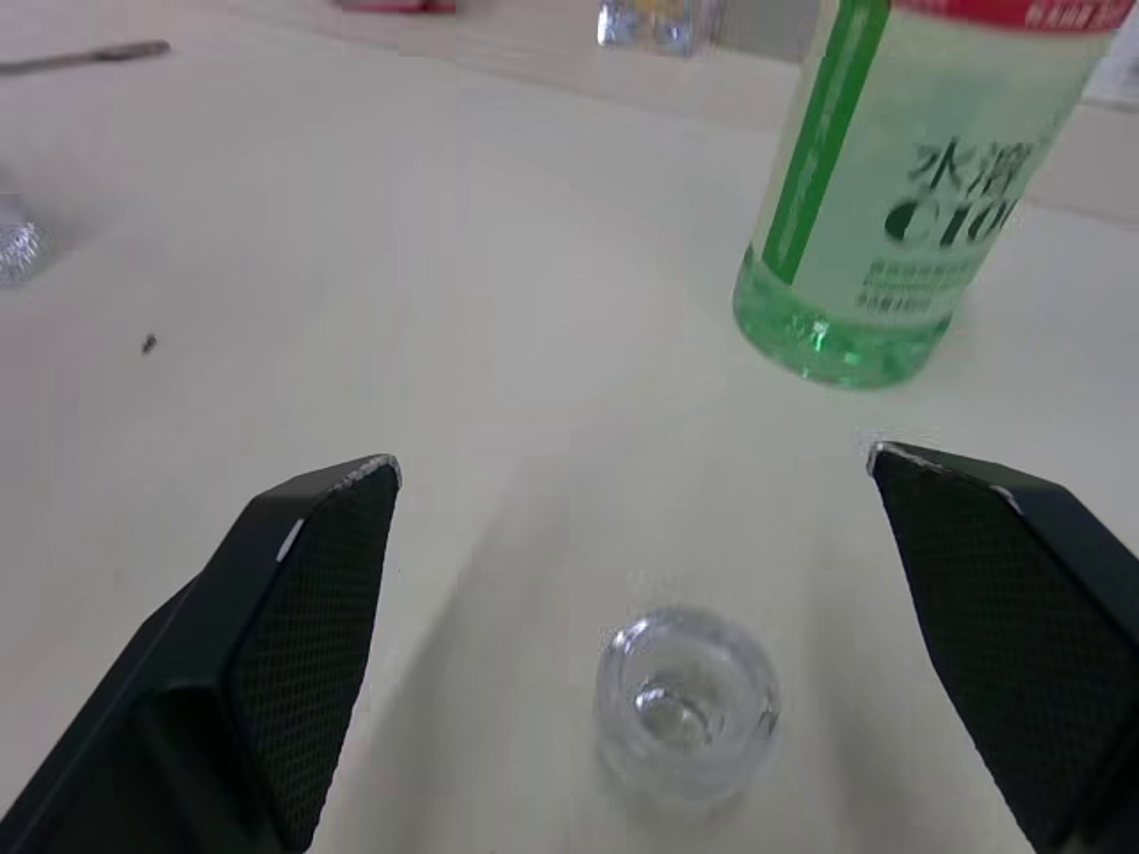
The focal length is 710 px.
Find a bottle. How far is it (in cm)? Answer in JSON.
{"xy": [931, 102], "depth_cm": 14.8}
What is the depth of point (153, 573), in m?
0.137
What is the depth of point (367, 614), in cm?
8.9
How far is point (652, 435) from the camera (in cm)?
17.5
